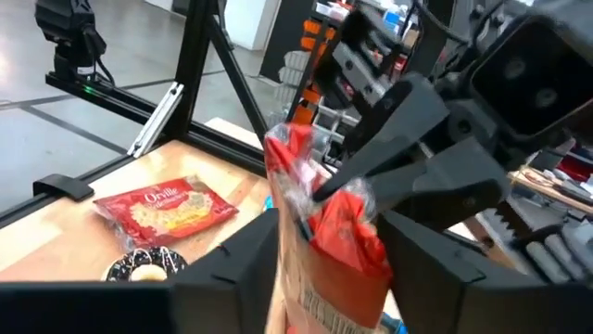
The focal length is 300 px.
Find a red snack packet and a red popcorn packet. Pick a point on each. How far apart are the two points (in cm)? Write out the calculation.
Red snack packet: at (336, 270), depth ≈ 9.6 cm
Red popcorn packet: at (157, 213), depth ≈ 36.9 cm
Offset across the image ≈ 18.8 cm
Depth offset = 36.9 - 9.6 = 27.3 cm
Distance = √(offset across the image² + depth offset²) = √(18.8² + 27.3²) = 33.1 cm
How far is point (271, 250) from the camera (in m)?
0.089
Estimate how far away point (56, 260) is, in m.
0.288
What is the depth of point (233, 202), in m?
0.469
